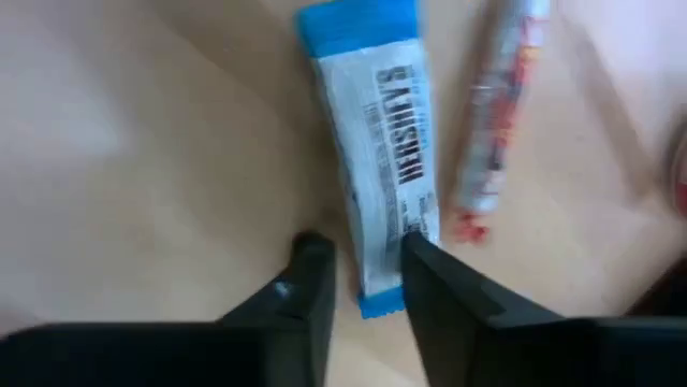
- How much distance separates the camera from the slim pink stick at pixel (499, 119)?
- About 0.11 m
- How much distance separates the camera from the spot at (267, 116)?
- About 0.09 m
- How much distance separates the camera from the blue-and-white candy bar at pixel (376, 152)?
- About 0.09 m
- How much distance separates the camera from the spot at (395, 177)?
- About 0.09 m
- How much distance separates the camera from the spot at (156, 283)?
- About 0.10 m
